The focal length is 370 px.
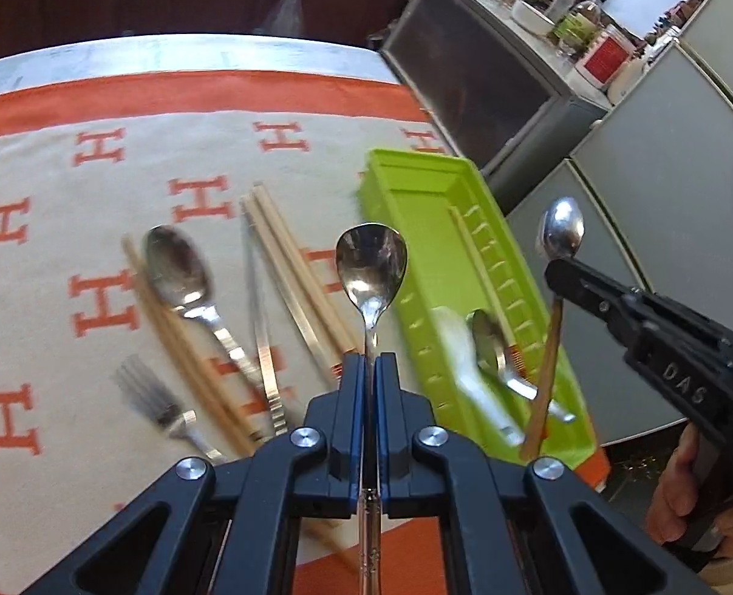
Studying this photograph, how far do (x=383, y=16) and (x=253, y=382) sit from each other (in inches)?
43.66

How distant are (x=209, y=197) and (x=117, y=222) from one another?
7.7 centimetres

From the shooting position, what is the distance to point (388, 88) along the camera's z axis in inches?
17.38

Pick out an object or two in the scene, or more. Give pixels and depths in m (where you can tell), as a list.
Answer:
- steel spoon (372,268): 0.150 m
- white spoon (466,365)
- metal spoon (487,333): 0.300 m
- large spoon (177,268): 0.220 m
- green tray (423,171): 0.339 m
- fork (156,401): 0.194 m

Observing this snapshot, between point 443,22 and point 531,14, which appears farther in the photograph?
point 443,22

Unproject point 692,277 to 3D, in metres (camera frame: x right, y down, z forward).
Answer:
(0.536, -0.017, 0.442)

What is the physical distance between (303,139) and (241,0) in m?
0.733

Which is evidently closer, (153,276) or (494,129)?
(153,276)

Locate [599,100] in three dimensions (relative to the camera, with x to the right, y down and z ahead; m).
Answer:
(0.487, -0.397, 0.587)

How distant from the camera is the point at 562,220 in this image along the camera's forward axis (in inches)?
7.56

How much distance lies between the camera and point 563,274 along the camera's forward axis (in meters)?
0.180

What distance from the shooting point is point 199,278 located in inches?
8.99

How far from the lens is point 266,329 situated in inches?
9.66

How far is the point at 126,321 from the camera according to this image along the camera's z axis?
0.207m

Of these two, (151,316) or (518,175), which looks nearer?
(151,316)

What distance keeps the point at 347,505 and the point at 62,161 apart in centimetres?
33.6

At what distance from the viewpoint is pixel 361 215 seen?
32.1cm

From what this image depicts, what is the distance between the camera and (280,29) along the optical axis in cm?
78.8
